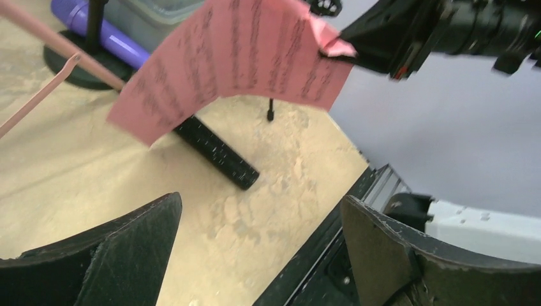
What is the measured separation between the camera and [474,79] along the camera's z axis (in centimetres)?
55.0

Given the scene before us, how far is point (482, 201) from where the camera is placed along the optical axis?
62.7cm

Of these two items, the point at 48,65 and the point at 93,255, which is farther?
the point at 48,65

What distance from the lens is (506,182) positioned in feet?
1.917

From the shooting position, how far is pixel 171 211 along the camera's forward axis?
13.3 centimetres

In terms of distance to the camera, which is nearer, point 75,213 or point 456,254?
point 456,254

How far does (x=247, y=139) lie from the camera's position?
0.503 m

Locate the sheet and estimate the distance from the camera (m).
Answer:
(237, 57), 0.292 m

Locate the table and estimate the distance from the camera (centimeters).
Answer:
(260, 211), 43.8 centimeters

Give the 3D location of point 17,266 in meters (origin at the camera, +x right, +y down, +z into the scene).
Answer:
(-0.051, 0.022, 0.054)

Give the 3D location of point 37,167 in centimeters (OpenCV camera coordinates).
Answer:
(-26.6, 1.5, 30.6)

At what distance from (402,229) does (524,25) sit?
286mm

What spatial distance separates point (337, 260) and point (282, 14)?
0.382 metres

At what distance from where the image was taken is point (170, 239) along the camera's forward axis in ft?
0.433

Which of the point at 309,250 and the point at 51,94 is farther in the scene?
the point at 309,250

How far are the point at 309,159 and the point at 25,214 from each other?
1.453 ft

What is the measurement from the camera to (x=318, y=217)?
19.64 inches

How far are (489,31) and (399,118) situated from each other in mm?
419

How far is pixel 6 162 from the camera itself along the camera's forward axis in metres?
0.293
